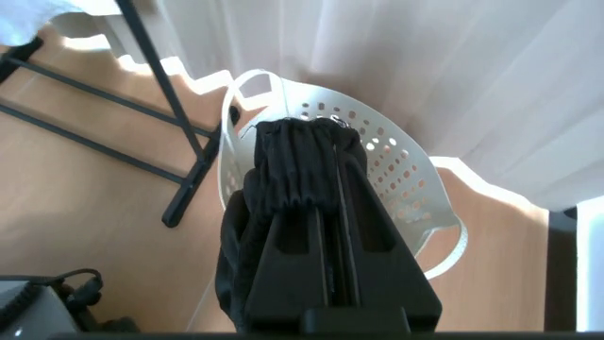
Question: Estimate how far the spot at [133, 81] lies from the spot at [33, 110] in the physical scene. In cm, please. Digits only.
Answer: 29.6

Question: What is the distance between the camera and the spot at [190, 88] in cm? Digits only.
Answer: 100.3

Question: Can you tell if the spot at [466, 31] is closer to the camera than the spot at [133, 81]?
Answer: Yes

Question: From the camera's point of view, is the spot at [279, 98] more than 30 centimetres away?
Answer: Yes

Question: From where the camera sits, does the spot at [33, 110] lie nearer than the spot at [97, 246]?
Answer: No

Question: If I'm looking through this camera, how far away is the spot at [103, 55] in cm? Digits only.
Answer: 102.9

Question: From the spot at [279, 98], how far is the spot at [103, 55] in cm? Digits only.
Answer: 78.1

